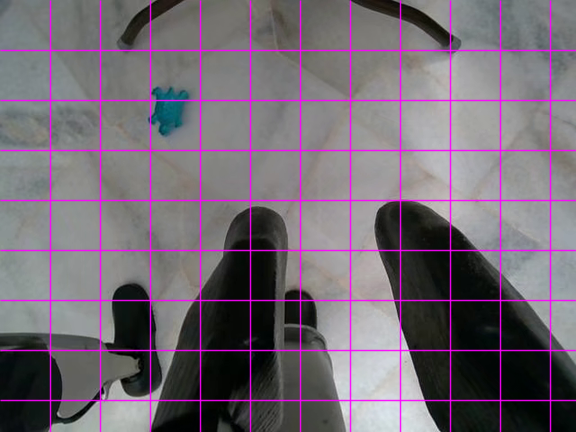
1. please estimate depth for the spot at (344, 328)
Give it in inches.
24.7 in
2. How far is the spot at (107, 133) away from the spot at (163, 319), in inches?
14.6 in
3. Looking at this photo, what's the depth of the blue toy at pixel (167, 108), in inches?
26.4 in
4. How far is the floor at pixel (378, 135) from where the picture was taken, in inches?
25.9 in
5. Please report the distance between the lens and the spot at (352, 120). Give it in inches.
26.1 in
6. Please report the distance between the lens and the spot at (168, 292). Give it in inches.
25.9 in
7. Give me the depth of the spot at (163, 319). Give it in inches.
25.7 in
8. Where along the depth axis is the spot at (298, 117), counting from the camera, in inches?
26.4 in
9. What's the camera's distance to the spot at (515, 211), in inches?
24.8 in
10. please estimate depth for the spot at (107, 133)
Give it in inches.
27.4 in
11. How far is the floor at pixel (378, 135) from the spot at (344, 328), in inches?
13.6 in
